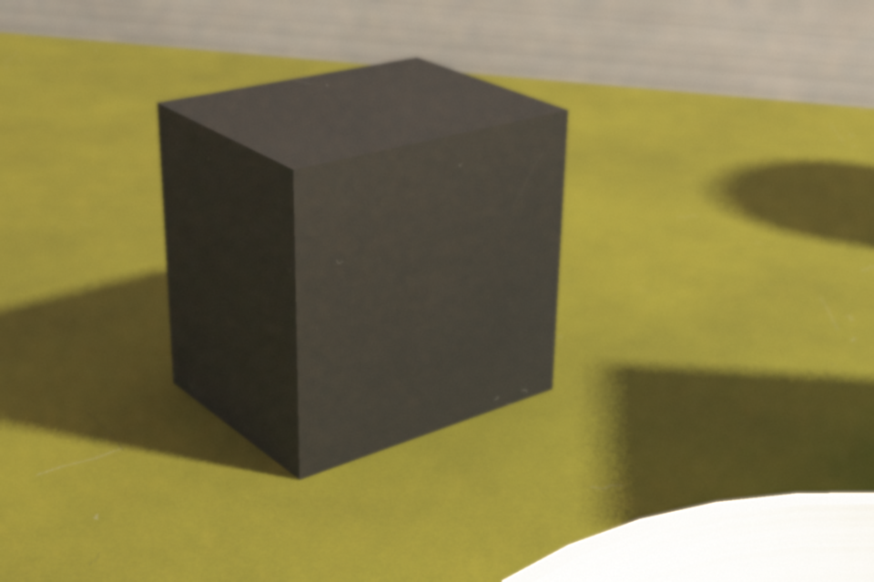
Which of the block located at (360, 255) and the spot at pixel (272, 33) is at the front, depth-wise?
the block located at (360, 255)
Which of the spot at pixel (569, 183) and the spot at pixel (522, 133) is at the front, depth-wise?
the spot at pixel (522, 133)
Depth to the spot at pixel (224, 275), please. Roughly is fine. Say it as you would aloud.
thirty centimetres
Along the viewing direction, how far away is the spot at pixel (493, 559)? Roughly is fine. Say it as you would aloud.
twenty-seven centimetres
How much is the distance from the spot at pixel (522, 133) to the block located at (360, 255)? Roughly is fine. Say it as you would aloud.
four centimetres
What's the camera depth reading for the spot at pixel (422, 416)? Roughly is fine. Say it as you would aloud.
thirty-one centimetres
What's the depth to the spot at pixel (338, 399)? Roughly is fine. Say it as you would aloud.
twenty-nine centimetres
